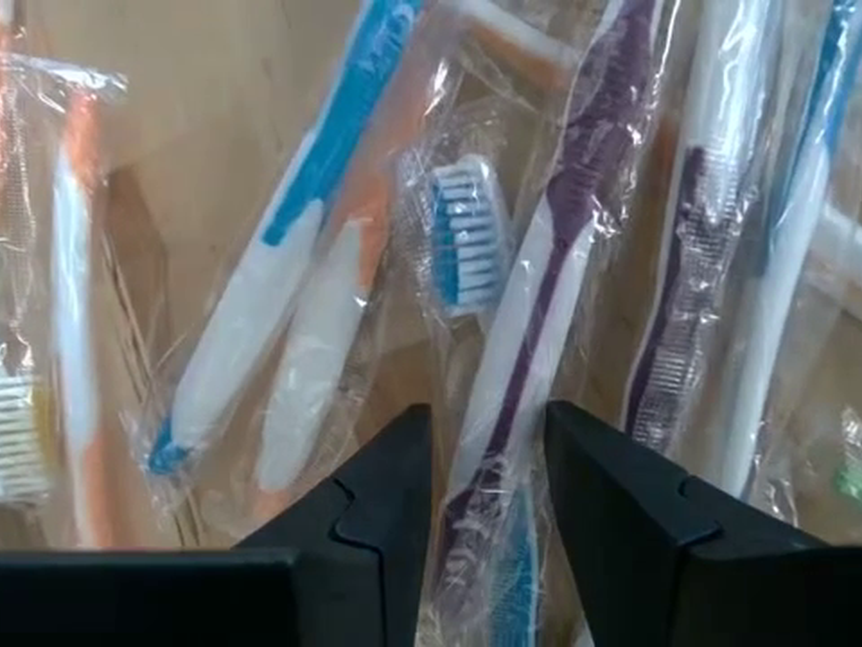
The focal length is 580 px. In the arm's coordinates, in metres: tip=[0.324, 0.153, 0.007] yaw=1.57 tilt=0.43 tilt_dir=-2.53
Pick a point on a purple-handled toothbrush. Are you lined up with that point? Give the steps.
Purple-handled toothbrush: pixel (548, 308)
Where the gripper would land: (498, 421)
Gap right in the image ~ 0.009 m
Gap up in the image ~ 0.021 m
Image right, in the arm's axes = (cos(yaw), sin(yaw)) = (cos(1.57), sin(1.57)) = (0.001, 1.000)
Image up, in the arm's axes = (-sin(yaw), cos(yaw)) = (-1.000, 0.001)
Move = gap right * image right + gap up * image up = 0.009 * (0.001, 1.000) + 0.021 * (-1.000, 0.001) = (-0.021, 0.009) m
Goal = tip + move = (0.324, 0.153) + (-0.021, 0.009) = (0.303, 0.162) m
Length of the move = sqrt((-0.021)**2 + 0.009**2) = 0.023 m
Lined up (within 0.02 m)? 0.023 >= 0.02, so no
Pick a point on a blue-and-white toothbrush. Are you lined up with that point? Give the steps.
Blue-and-white toothbrush: pixel (279, 286)
Where the gripper would land: (498, 421)
Gap right in the image ~ -0.042 m
Gap up in the image ~ 0.025 m
Image right, in the arm's axes = (cos(yaw), sin(yaw)) = (cos(1.57), sin(1.57)) = (0.001, 1.000)
Image up, in the arm's axes = (-sin(yaw), cos(yaw)) = (-1.000, 0.001)
Move = gap right * image right + gap up * image up = -0.042 * (0.001, 1.000) + 0.025 * (-1.000, 0.001) = (-0.025, -0.042) m
Goal = tip + move = (0.324, 0.153) + (-0.025, -0.042) = (0.299, 0.111) m
Length of the move = sqrt((-0.025)**2 + (-0.042)**2) = 0.049 m
Lined up (within 0.02 m)? 0.049 >= 0.02, so no
